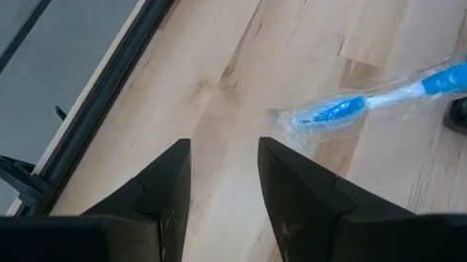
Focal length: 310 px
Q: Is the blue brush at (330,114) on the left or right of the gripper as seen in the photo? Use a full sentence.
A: The lateral correction needed for the blue brush at (330,114) is to the right.
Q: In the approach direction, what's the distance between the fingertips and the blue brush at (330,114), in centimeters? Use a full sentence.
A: Measured along the approach axis, the fingertips are short of the blue brush at (330,114) by 1.9 cm.
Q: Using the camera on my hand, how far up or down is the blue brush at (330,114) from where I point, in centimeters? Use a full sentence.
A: According to the wrist camera, the blue brush at (330,114) sits relative to the claw's center line at 0.4 cm up.
